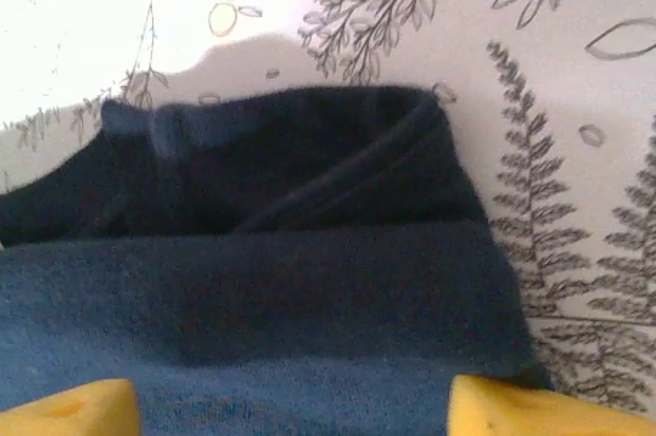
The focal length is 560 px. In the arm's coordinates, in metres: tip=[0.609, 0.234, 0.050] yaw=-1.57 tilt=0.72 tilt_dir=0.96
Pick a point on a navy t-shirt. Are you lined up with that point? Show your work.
Navy t-shirt: pixel (299, 277)
Going straight down, the gripper lands at: (350, 368)
Error right in the picture ≈ -0.011 m
Error up in the picture ≈ 0.017 m
Picture right, in the arm's axes = (cos(yaw), sin(yaw)) = (cos(-1.57), sin(-1.57)) = (0.001, -1.000)
Picture up, in the arm's axes = (-sin(yaw), cos(yaw)) = (1.000, 0.001)
Move = error right × picture right + error up × picture up = -0.011 × (0.001, -1.000) + 0.017 × (1.000, 0.001) = (0.017, 0.011) m
Goal = tip + move = (0.609, 0.234) + (0.017, 0.011) = (0.626, 0.245) m
Length of the move = √(0.017² + 0.011²) = 0.02025 m
Lined up (within 0.02 m)? 0.02025 ≥ 0.02, so no
